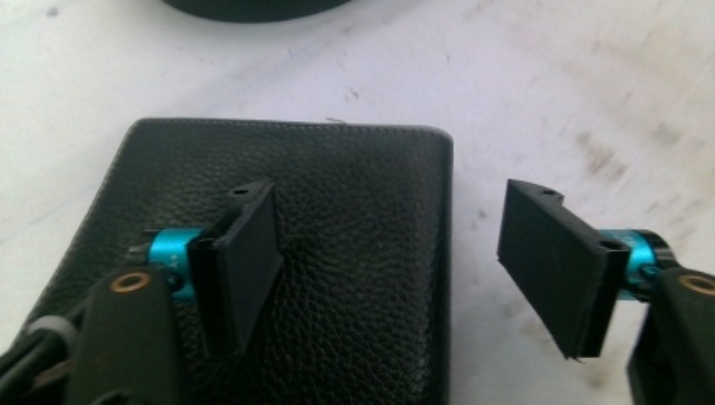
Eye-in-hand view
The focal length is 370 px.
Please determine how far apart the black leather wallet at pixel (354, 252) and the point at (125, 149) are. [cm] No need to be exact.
Close to 8 cm.
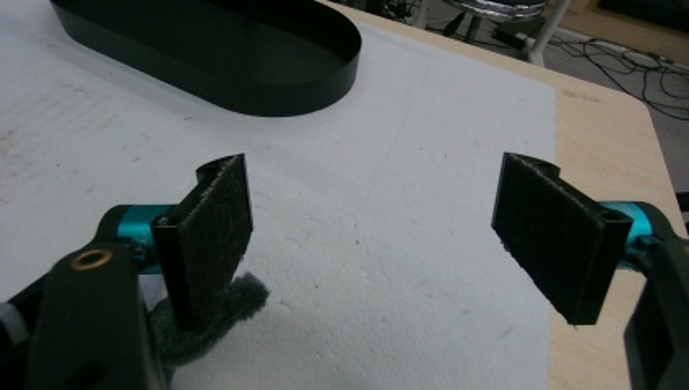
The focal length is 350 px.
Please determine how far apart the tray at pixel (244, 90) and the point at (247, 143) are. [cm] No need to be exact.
Close to 4 cm.
